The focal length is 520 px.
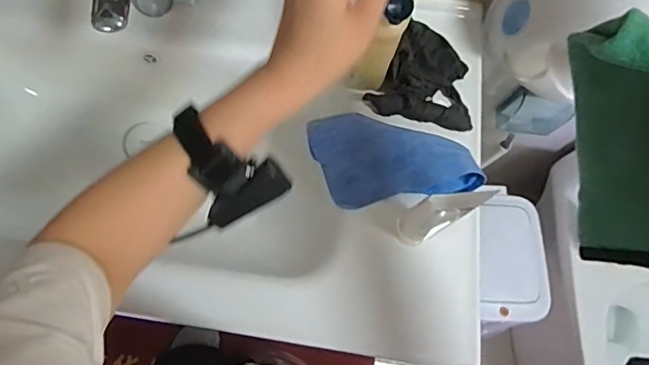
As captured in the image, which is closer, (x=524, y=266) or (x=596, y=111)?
(x=596, y=111)

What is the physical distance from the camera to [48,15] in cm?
69.3

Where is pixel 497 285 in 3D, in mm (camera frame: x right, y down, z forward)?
(343, 204, 1153)

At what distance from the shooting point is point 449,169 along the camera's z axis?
63.8 centimetres

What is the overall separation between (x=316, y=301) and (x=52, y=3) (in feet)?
1.855

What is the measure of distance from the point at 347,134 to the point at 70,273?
0.422m

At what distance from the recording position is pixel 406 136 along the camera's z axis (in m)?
0.644

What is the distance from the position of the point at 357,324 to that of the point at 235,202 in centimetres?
27.5

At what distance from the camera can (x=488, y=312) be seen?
1169mm

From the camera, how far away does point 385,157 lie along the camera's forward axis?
650mm

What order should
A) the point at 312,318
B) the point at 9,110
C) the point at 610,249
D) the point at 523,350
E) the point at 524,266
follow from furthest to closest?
the point at 523,350 > the point at 524,266 > the point at 9,110 > the point at 312,318 > the point at 610,249

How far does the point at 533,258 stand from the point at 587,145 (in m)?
0.828

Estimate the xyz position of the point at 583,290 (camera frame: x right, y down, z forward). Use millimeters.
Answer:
(527, 217, 1205)

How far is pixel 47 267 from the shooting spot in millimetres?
303

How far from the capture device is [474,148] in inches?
28.00

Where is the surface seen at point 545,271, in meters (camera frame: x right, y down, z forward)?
(0.445, 0.176, 1.178)

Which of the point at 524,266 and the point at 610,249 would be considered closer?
the point at 610,249

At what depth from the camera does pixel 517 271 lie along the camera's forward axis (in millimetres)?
1154

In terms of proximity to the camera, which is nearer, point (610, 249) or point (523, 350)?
point (610, 249)

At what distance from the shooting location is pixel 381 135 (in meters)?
0.651

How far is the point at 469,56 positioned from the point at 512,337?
101.6 centimetres

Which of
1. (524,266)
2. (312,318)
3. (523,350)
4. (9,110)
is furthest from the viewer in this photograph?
(523,350)

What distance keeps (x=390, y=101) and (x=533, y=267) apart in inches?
25.53
